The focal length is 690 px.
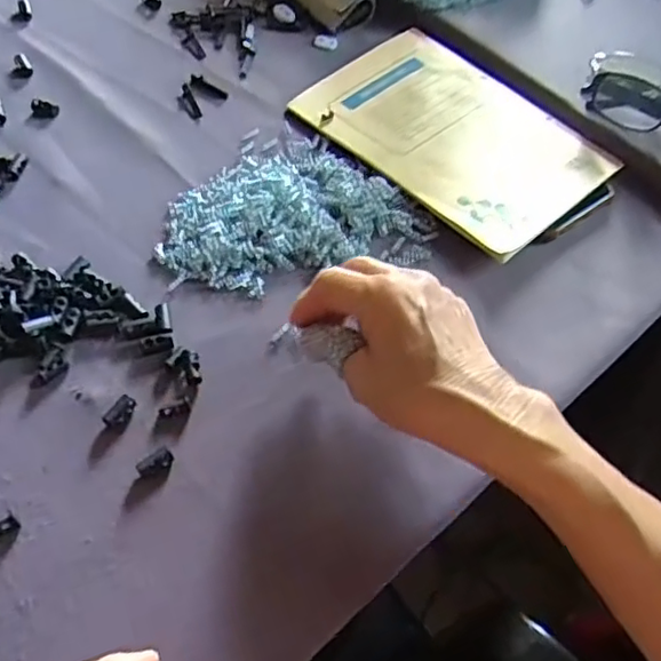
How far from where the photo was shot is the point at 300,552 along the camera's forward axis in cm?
33.8

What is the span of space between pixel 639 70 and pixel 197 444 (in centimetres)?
44.9

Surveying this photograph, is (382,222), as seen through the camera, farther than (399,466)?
Yes

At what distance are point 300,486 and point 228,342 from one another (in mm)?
96

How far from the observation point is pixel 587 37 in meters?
0.597

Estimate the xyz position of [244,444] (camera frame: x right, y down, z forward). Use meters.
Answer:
(-0.045, 0.060, 0.365)

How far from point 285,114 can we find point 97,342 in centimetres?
23.6

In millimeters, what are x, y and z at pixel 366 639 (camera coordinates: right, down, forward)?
(25, 213, 478)

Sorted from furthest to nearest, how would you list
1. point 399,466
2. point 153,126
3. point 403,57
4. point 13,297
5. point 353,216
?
point 403,57, point 153,126, point 353,216, point 13,297, point 399,466

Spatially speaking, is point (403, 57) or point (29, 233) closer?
point (29, 233)

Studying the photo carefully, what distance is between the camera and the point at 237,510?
1.136 ft

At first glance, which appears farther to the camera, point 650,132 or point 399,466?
point 650,132

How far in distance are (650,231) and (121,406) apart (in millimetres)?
373

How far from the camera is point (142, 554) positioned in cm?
32.8

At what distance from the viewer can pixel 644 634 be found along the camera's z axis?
30.5 cm

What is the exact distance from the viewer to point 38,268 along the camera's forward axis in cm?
41.5

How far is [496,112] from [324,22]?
17.3 cm

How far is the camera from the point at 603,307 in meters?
0.451

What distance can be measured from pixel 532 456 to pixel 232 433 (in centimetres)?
15.6

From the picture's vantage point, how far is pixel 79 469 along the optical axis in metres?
0.350

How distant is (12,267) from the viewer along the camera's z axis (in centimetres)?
41.5

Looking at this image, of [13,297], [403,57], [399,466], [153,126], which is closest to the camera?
[399,466]

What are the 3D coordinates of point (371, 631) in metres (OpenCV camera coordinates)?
(0.028, 0.208, 0.479)
